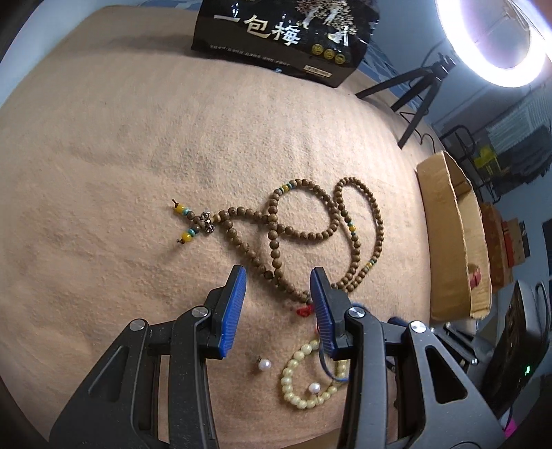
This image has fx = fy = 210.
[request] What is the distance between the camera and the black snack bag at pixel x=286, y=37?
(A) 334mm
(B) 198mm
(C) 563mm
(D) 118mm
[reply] (B) 198mm
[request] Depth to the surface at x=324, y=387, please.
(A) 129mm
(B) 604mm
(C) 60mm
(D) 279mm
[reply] (A) 129mm
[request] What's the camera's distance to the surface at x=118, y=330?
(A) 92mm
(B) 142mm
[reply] (A) 92mm
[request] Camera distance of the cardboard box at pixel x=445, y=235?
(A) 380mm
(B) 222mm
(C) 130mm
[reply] (B) 222mm
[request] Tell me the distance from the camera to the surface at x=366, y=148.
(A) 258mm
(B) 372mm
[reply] (A) 258mm
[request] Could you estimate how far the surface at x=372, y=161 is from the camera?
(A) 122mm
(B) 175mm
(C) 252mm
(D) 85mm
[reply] (C) 252mm
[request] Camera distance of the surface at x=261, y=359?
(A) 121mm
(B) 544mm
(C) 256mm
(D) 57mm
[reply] (A) 121mm
